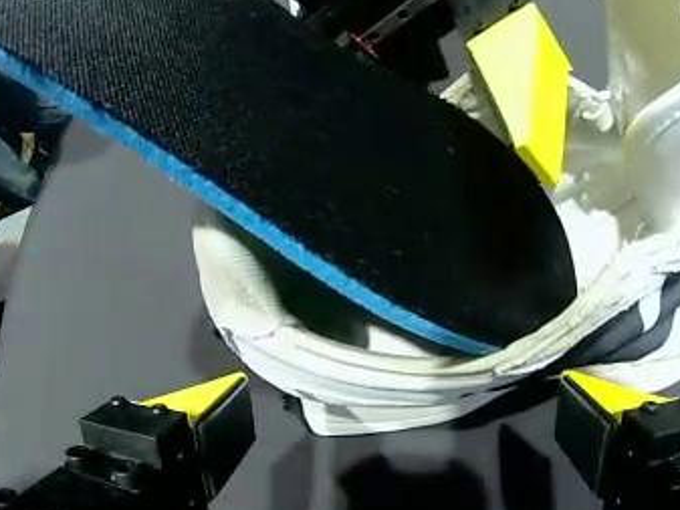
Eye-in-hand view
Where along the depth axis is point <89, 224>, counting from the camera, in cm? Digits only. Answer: 30.5
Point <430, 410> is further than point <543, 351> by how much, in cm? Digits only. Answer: 7.2
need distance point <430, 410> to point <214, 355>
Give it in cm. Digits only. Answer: 12.0
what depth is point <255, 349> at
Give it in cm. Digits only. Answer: 11.6
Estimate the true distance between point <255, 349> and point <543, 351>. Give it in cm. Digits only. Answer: 7.6
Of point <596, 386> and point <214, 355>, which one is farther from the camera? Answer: point <214, 355>
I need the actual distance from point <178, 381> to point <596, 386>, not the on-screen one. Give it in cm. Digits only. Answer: 20.5
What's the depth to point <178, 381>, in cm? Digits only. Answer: 22.1
